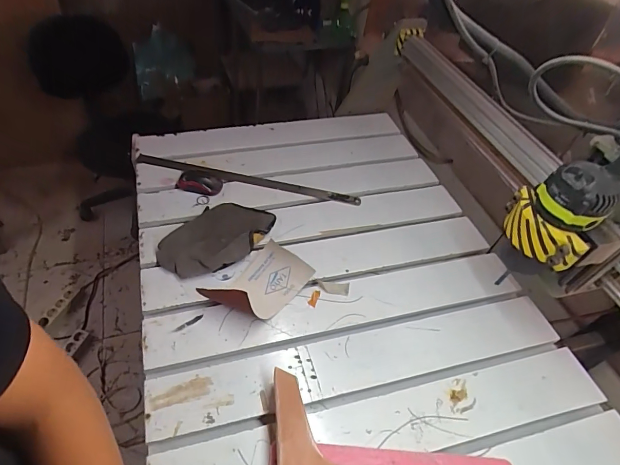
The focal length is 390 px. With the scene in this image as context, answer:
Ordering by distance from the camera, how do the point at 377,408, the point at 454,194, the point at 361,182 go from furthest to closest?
the point at 454,194 > the point at 361,182 > the point at 377,408

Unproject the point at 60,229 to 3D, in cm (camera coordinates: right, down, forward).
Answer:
(-114.2, -1.6, 167.8)

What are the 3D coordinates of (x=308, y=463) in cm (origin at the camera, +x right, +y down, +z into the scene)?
(-0.3, 28.4, 47.6)

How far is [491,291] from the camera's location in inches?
29.83

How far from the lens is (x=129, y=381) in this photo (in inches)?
51.25

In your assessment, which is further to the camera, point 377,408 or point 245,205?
point 245,205

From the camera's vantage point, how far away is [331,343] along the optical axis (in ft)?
2.098

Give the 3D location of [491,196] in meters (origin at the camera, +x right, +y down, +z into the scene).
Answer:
(0.528, -0.106, 1.177)

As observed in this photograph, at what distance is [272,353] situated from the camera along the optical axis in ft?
2.030

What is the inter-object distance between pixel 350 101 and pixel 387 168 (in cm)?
27.0

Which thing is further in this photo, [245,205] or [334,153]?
[334,153]

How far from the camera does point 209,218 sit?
30.33 inches

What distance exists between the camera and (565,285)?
0.617 m

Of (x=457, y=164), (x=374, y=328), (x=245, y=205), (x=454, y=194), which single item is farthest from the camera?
(x=457, y=164)

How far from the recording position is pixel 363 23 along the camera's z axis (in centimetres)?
142.1

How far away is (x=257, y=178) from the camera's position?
2.880 ft

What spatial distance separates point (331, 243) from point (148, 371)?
40.9 cm

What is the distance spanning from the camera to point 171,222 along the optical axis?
0.764 meters

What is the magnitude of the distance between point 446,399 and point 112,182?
1.656 m

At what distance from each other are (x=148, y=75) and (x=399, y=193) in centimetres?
156.1

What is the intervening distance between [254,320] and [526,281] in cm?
66.9

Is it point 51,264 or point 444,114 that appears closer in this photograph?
point 444,114

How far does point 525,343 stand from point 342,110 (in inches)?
29.04
